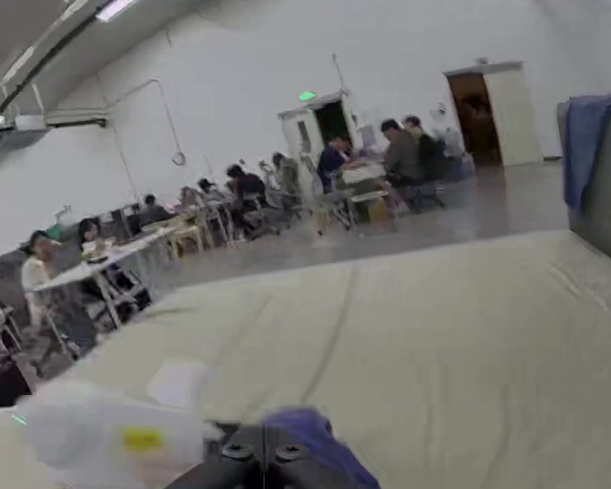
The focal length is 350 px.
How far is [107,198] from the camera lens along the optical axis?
8.998 meters

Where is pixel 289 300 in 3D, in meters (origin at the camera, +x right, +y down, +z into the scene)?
(-0.058, 0.203, 1.253)

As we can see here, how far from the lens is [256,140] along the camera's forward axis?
24.813ft

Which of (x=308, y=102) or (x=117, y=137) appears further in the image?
(x=117, y=137)

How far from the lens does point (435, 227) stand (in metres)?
3.595

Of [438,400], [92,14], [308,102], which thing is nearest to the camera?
[438,400]

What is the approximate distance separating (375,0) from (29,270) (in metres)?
7.514

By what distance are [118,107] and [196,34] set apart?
2964mm

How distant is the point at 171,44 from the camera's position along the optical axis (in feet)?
24.058

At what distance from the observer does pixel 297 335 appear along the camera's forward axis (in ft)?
3.198

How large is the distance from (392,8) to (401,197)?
452.7cm

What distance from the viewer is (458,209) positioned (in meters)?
4.077

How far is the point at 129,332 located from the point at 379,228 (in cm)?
324.3

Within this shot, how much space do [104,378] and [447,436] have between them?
1.053m

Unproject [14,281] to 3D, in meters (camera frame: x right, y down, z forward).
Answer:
(-2.610, 0.259, 2.386)

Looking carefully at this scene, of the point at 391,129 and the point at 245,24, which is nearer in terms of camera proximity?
the point at 391,129

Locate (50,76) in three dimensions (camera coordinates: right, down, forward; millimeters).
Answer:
(-6285, -4596, 6680)

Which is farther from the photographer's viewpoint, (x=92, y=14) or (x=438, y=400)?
(x=92, y=14)

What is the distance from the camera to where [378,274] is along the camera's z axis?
1292 millimetres

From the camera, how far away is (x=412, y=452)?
0.482 meters

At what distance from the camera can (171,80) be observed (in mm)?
7593

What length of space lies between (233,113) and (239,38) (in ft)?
5.865

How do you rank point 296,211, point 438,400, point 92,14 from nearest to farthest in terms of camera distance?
point 438,400, point 92,14, point 296,211
